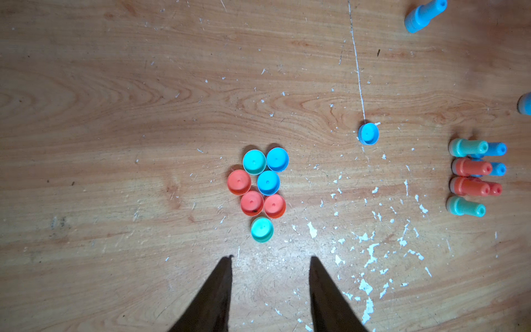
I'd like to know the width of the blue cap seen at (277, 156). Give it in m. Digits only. 0.026
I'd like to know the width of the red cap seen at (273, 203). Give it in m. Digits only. 0.026
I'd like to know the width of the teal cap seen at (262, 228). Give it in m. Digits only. 0.026
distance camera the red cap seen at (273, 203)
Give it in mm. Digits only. 217
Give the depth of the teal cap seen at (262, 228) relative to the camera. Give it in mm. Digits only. 215
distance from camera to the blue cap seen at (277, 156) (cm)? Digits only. 21.7
